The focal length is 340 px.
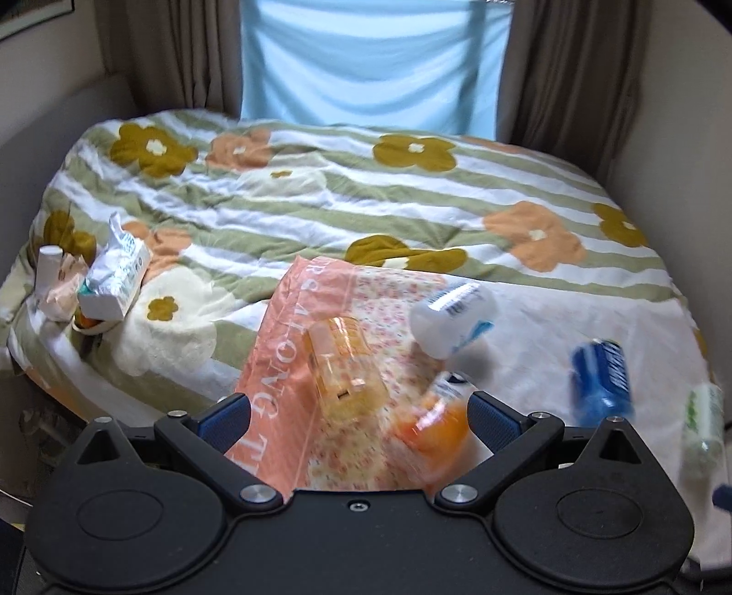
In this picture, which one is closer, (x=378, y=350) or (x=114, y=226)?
(x=378, y=350)

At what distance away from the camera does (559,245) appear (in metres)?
0.733

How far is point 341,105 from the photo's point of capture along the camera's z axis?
126.2cm

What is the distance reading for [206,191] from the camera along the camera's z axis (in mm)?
858

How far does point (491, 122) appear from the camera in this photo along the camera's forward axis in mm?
1264

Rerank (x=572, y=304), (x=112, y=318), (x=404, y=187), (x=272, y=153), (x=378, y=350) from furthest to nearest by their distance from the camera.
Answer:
(x=272, y=153)
(x=404, y=187)
(x=112, y=318)
(x=572, y=304)
(x=378, y=350)

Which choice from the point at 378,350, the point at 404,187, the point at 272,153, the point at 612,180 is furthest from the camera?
the point at 612,180

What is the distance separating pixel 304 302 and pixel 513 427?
30.1 cm

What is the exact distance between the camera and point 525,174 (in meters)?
0.933

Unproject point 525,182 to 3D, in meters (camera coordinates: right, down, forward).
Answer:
(0.516, -0.418, 0.907)

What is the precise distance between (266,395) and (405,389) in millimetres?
132

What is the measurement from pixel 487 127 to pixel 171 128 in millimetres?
1317

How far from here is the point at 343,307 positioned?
38.0 cm

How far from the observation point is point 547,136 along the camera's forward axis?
112.8 centimetres

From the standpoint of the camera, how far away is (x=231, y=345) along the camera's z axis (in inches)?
21.54

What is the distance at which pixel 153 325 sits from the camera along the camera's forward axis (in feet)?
1.812

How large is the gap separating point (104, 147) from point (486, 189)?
45.96 inches

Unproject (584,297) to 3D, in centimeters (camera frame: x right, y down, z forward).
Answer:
(32.2, -2.9, 41.0)

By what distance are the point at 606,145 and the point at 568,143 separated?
7.06 inches

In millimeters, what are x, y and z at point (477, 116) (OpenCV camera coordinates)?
(526, -894, 1262)

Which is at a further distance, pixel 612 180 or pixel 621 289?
pixel 612 180

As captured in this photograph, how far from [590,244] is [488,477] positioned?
3.058 feet
